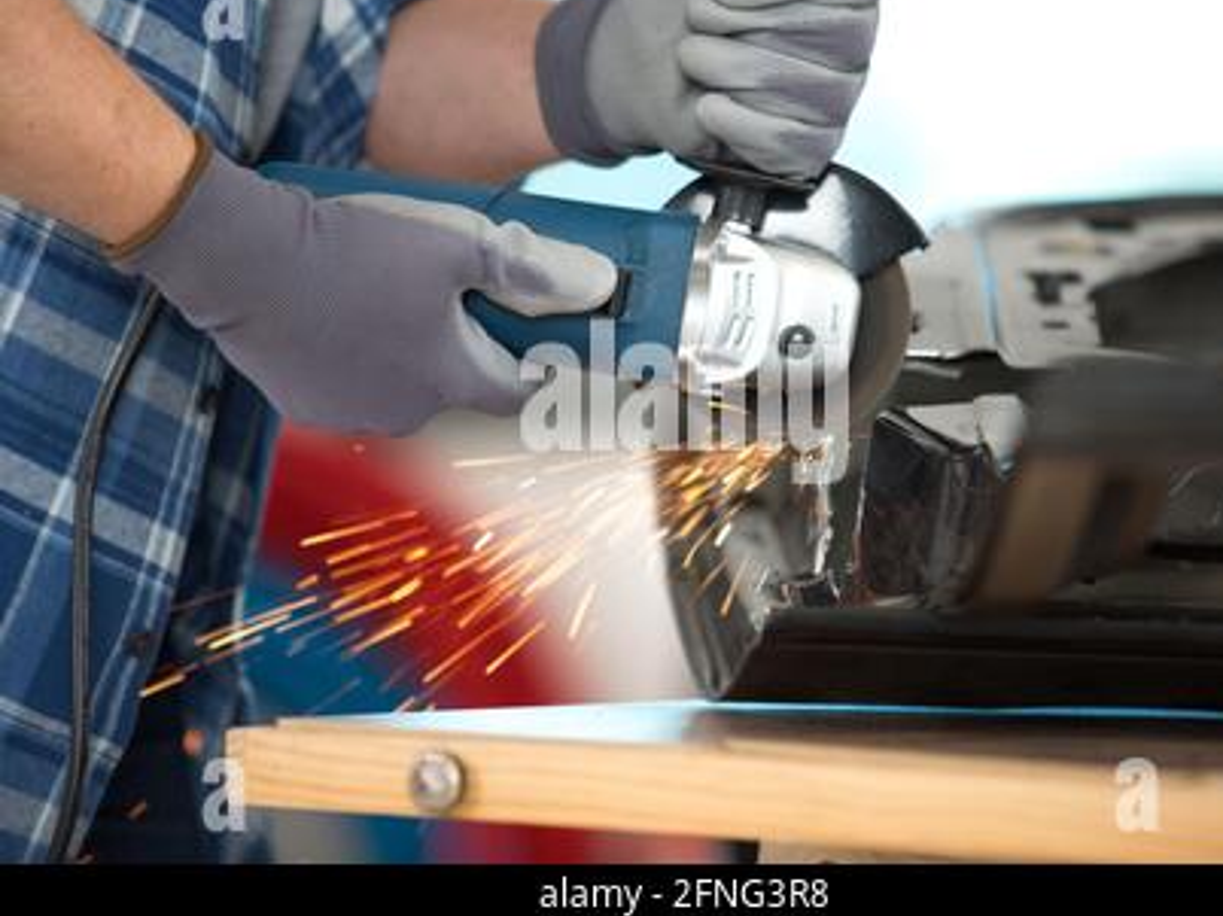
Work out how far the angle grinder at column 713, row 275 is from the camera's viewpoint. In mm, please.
1095

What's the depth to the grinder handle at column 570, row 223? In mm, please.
1119

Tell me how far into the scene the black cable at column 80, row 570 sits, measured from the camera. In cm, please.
118.6

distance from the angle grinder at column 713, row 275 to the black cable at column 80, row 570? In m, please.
0.314

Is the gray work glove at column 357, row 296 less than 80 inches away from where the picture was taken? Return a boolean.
true

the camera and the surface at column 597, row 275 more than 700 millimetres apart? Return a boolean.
true

